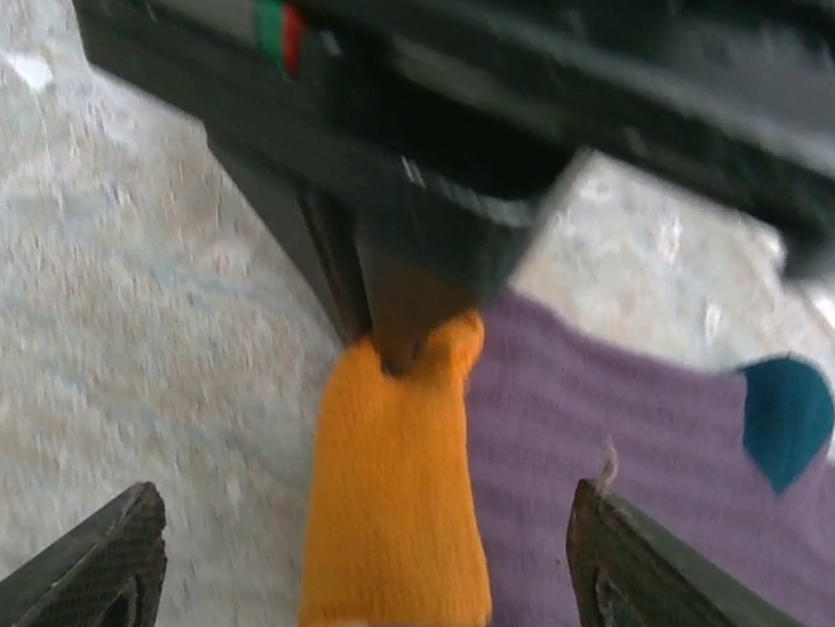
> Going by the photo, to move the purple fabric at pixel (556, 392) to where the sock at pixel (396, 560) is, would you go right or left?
Left
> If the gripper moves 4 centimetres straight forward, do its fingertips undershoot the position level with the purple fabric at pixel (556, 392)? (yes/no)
Yes
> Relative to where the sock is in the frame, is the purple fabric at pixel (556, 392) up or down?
Up
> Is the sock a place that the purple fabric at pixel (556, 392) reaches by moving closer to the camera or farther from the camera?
Closer
